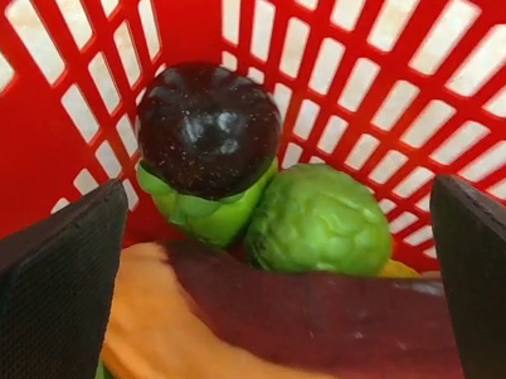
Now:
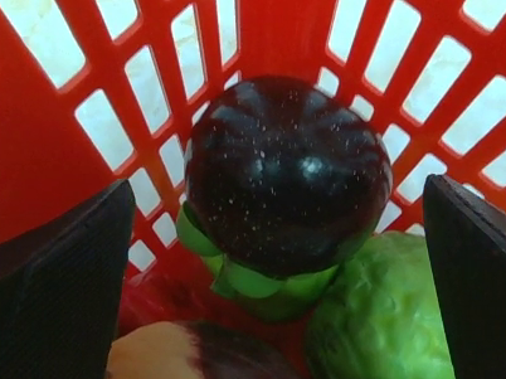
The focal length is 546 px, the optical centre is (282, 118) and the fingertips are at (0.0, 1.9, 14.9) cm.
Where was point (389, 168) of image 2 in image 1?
[281, 114]
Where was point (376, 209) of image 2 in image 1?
[273, 140]
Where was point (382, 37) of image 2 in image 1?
[255, 24]
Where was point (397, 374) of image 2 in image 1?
[307, 252]
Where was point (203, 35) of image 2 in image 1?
[135, 40]
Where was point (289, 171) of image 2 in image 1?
[207, 121]
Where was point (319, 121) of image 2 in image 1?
[224, 86]
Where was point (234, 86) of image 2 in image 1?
[162, 72]
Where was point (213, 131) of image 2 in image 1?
[152, 105]
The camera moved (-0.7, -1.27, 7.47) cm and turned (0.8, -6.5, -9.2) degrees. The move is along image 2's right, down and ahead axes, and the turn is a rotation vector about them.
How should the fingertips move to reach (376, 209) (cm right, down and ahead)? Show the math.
Match in image 1: (273, 140)
Lens distortion: small
Without the rotation = (273, 140) rotated by (-0.8, 6.5, 9.2) degrees = (331, 151)
Disparity in y = 151 − 209 = -58 px
Pixels from centre = 151 − 118 = 33 px
Depth = (focal length × move down − pixels from centre × move ahead) / disparity = (546 × (-1.27) − 33 × 7.47) / (-58) = (-693.42 − 246.51) / (-58) = -939.93 / (-58) = 16.2 cm
Right of the camera = (x − centre x) × depth / focal length = (376 − 282) × 16.2 / 546 = 2.8 cm
Down from the camera = (y − centre y) × depth / focal length = (209 − 118) × 16.2 / 546 = 2.7 cm
Offset = (right, down, depth) − fingertips = (2.8, 2.7, 16.2) − (0.0, 1.9, 14.9) = (2.8, 0.8, 1.3) cm
Between the fingers? maybe
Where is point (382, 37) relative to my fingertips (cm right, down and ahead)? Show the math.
Match in image 1: (255, 24)
Lens distortion: small
Without the rotation = (255, 24) rotated by (-0.8, 6.5, 9.2) degrees = (332, 33)
Disparity in x = 332 − 382 = -50 px
Pixels from centre = 332 − 282 = 50 px
Depth = (focal length × move right − pixels from centre × move ahead) / disparity = (546 × (-0.7) − 50 × 7.47) / (-50) = (-382.2 − 373.5) / (-50) = -755.7 / (-50) = 15.1 cm
Right of the camera = (x − centre x) × depth / focal length = (382 − 282) × 15.1 / 546 = 2.8 cm
Down from the camera = (y − centre y) × depth / focal length = (37 − 118) × 15.1 / 546 = -2.2 cm
Offset = (right, down, depth) − fingertips = (2.8, -2.2, 15.1) − (0.0, 1.9, 14.9) = (2.8, -4.1, 0.2) cm
Between the fingers? no
